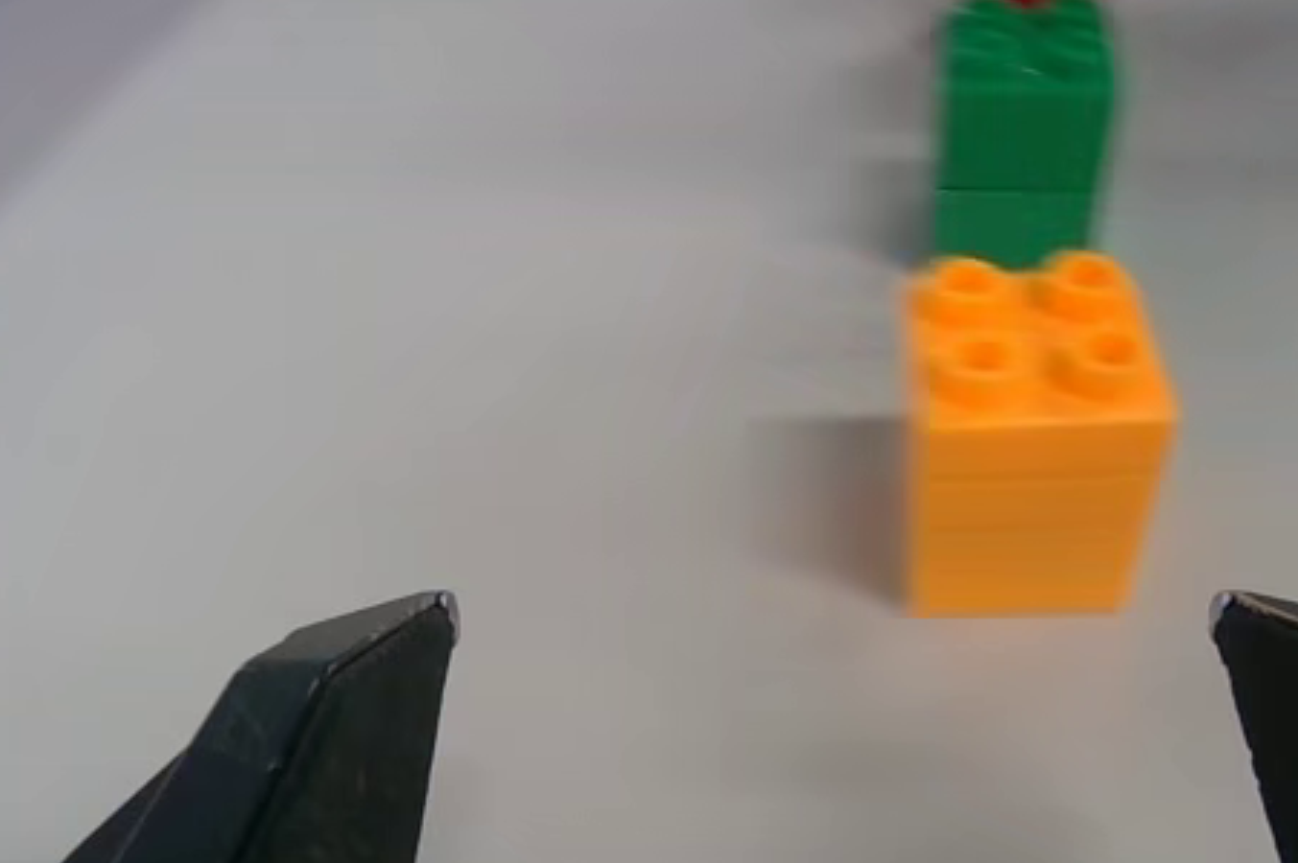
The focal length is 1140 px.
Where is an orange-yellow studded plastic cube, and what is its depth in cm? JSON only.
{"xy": [1043, 398], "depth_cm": 13.8}
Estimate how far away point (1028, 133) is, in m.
0.19
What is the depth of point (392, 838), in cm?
8.5
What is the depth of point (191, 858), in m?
0.06
